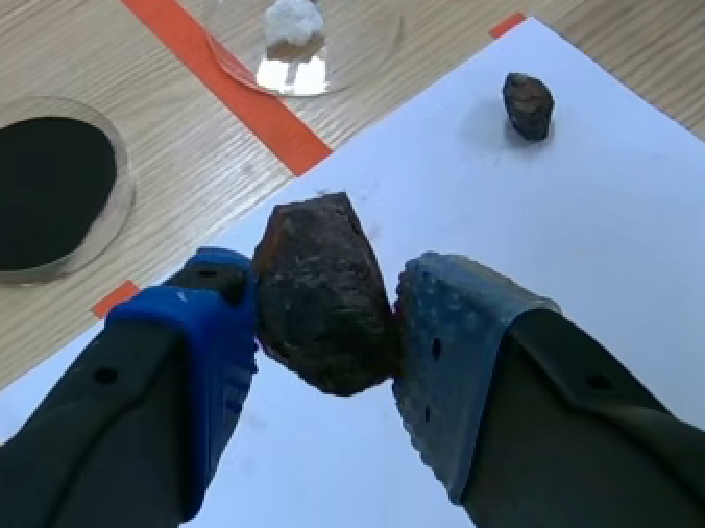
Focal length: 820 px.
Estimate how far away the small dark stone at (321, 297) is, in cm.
14.3
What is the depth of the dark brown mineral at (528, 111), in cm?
33.1
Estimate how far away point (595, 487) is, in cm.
9.4
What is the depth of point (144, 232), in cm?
34.4
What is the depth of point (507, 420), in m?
0.114
